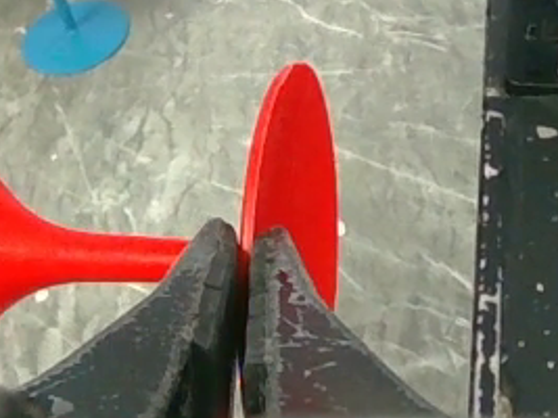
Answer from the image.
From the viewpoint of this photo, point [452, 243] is forty-six centimetres away.
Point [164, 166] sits fifty-two centimetres from the camera.
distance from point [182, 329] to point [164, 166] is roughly forty-three centimetres
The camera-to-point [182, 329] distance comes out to ten centimetres.
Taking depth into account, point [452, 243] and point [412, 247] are two centimetres apart.
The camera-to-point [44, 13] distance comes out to sixty-three centimetres.
